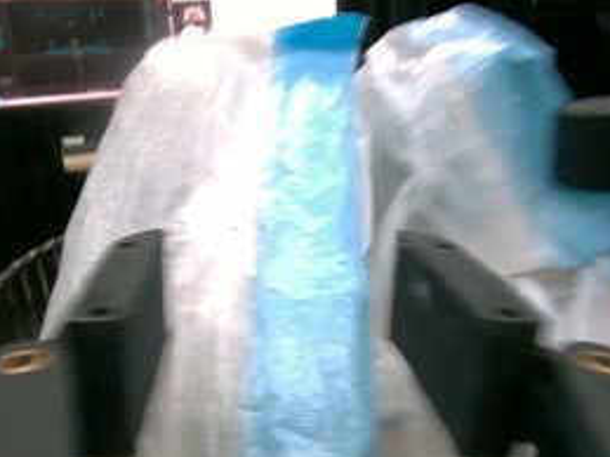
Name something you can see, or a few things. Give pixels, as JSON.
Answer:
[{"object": "blue band", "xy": [307, 269]}]

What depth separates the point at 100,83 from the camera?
166.8 centimetres

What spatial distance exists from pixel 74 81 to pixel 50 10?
22.4 cm

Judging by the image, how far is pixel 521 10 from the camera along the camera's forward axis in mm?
1428

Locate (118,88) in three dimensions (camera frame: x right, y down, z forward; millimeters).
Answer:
(-641, -484, 1702)

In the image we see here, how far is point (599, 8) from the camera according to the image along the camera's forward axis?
128.4 centimetres

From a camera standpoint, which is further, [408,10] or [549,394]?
[408,10]

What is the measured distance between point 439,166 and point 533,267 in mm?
40

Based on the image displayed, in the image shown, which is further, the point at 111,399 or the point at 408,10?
the point at 408,10

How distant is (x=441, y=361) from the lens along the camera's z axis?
0.085 meters

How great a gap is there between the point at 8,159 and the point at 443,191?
2011 millimetres

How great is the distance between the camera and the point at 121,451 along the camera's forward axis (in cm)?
7.7

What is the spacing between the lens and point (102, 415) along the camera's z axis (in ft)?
0.244

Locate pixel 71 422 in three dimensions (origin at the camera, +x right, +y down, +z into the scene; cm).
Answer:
(-2.7, 2.3, 5.6)

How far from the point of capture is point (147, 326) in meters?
0.087

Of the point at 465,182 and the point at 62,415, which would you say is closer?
the point at 62,415

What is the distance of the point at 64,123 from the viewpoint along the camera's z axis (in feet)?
5.847

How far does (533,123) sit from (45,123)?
1.991m
